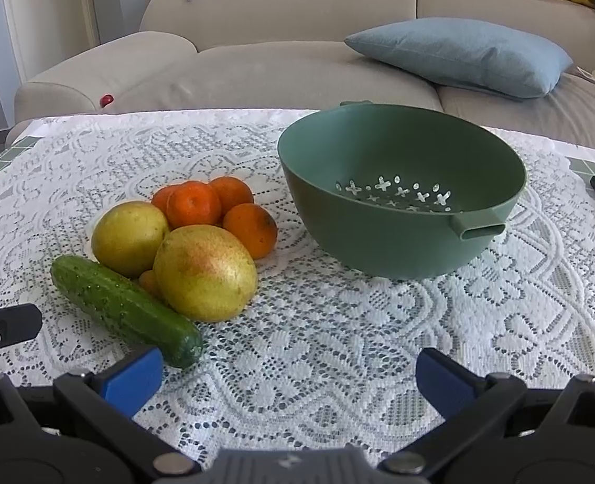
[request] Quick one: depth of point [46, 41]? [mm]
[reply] 2051
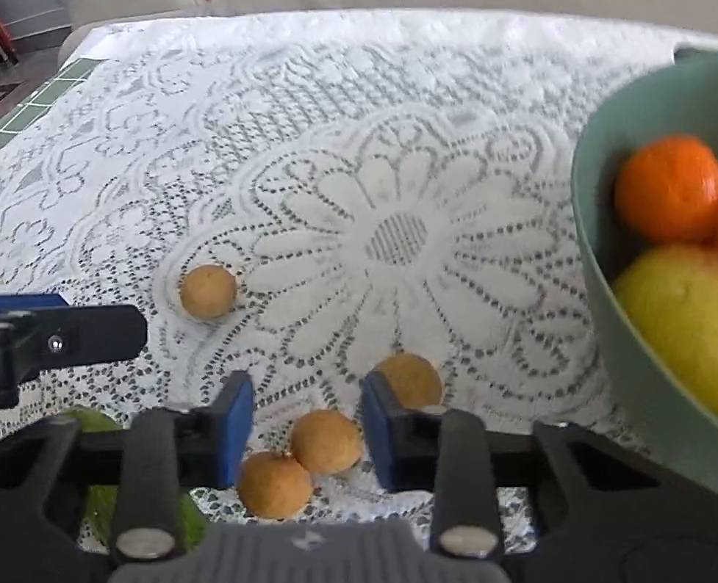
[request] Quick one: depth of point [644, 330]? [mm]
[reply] 157
